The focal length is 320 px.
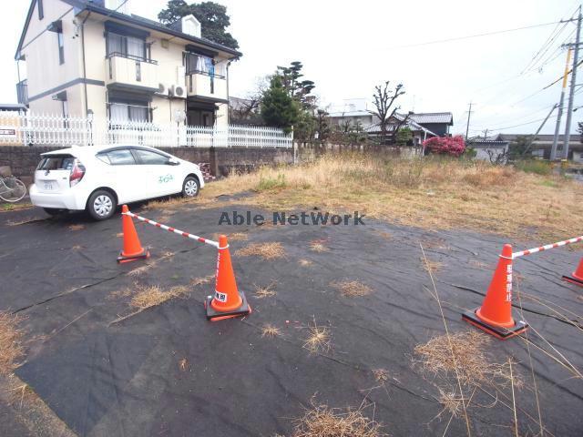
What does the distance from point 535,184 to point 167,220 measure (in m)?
13.3

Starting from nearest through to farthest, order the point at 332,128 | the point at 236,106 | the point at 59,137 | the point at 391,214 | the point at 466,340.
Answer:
the point at 466,340 → the point at 391,214 → the point at 59,137 → the point at 332,128 → the point at 236,106

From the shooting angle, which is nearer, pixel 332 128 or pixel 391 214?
pixel 391 214

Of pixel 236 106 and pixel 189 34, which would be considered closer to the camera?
pixel 189 34

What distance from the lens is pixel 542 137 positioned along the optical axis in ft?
211

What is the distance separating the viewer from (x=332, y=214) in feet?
21.1

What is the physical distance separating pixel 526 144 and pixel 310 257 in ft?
142

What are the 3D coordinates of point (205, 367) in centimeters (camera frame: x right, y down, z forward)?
(-56, 97, 211)

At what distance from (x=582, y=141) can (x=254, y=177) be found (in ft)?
186

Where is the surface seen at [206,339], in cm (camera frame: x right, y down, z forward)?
(-63, 90, 241)

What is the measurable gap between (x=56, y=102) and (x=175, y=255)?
16.0 meters

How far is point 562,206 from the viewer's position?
789cm

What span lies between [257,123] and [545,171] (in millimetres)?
15651

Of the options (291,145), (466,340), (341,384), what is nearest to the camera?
(341,384)

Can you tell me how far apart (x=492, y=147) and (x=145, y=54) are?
44508 millimetres

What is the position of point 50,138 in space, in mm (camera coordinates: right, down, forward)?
(-6438, -2130, 8664)

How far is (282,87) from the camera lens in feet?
49.7

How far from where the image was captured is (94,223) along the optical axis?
18.7 ft

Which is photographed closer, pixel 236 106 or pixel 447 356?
pixel 447 356

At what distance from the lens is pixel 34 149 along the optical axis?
8227mm

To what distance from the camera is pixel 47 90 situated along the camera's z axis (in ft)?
51.6

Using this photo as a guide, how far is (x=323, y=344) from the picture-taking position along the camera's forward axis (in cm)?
233

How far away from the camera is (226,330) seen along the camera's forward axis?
8.21 feet
